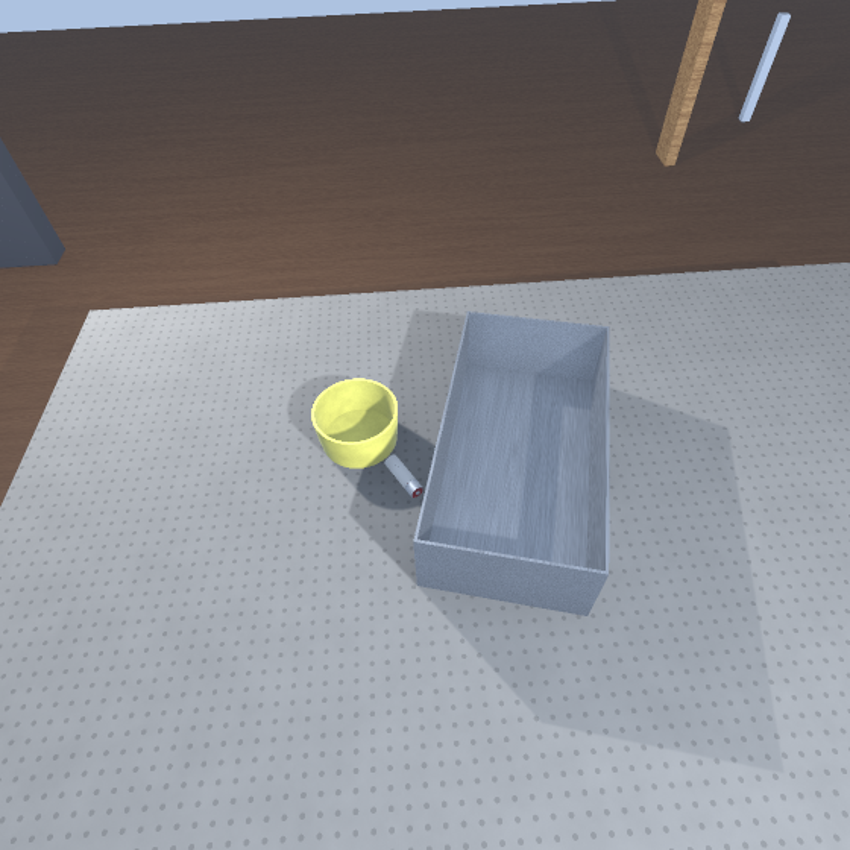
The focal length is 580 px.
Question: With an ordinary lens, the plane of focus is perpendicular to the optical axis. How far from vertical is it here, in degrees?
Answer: 51°.

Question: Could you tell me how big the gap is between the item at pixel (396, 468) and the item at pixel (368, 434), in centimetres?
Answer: 1.1 centimeters.

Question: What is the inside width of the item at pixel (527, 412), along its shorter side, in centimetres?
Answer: 20.6 centimeters.

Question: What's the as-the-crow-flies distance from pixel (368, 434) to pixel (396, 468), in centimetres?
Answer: 9.0 centimeters.

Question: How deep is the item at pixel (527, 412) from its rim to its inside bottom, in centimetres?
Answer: 11.5 centimeters.

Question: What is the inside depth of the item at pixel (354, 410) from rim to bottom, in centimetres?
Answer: 6.2 centimeters.

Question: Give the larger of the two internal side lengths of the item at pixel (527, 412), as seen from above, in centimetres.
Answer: 39.2 centimeters.

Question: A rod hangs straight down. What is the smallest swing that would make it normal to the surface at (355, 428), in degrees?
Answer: 0°.

